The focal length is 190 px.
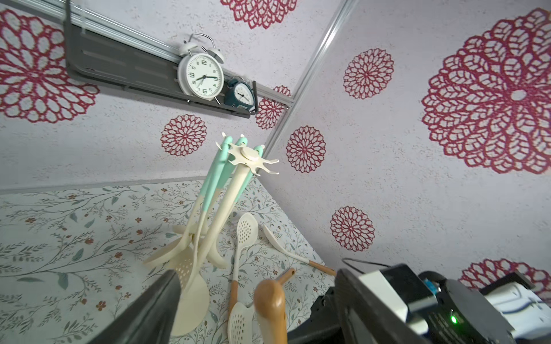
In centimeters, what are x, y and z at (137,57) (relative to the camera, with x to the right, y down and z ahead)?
(-27.3, -23.3, 42.3)

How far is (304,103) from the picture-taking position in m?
0.90

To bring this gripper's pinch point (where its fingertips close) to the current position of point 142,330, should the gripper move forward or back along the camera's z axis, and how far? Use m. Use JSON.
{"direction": "back", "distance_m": 0.026}

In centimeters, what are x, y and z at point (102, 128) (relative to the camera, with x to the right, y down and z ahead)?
(-43.4, -10.6, 52.4)

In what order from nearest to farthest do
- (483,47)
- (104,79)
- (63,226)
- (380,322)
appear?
(380,322)
(104,79)
(63,226)
(483,47)

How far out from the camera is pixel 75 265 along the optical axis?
0.41 metres

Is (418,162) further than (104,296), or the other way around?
(418,162)

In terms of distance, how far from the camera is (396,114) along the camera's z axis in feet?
2.18

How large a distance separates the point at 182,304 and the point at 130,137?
46.0cm

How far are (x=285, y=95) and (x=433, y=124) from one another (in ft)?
1.72

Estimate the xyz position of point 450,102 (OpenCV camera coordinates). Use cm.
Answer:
(56.3, -19.0, 57.4)

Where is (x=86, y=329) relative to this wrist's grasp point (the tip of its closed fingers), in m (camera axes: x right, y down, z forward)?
(-0.321, 0.224, 0.257)

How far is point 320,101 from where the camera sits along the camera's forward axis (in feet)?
2.79

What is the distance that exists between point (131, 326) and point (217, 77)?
20.50 inches

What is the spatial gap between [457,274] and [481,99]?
1.579ft

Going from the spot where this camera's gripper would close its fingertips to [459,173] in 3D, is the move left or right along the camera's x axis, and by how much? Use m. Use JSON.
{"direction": "right", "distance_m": 0.585}

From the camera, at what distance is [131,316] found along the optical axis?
69mm

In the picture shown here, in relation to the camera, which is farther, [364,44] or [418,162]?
[364,44]

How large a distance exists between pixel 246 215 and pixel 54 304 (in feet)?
1.61

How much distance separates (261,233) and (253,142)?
0.40 metres

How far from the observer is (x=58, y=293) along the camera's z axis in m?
0.37

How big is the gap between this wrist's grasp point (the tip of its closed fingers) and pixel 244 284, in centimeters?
53.2

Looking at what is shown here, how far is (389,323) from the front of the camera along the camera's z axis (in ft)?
0.25

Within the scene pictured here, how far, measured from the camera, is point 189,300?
46.2cm

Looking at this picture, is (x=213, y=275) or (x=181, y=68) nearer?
(x=181, y=68)

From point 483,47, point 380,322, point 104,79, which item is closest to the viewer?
point 380,322

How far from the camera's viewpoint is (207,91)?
0.49m
